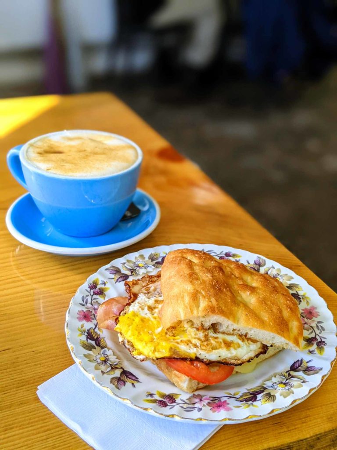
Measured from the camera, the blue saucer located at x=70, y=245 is 25.8 in away.
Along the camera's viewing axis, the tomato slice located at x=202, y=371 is 19.7 in out.
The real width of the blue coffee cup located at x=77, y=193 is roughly 4.4 in.
